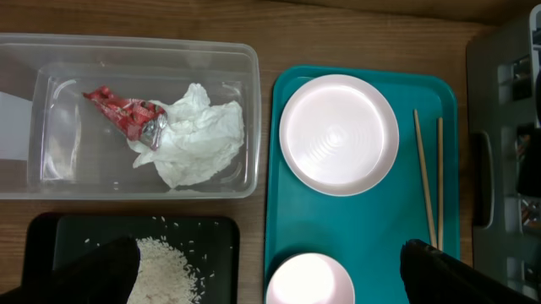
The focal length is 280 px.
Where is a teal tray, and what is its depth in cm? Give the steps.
Pixel: (356, 228)
Endpoints: (269, 181), (457, 189)
Span in the image = sqrt((457 - 269)^2 + (189 - 181)^2) = 188 px
Physical span: about 30.5 cm
Depth = focal length * physical span / span in the image = 280 * 30.5 / 188 = 45.4 cm
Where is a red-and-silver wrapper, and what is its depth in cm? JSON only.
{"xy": [136, 115], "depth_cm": 35.7}
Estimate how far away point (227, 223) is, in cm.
40.6
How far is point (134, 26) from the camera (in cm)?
42.7
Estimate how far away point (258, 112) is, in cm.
32.5
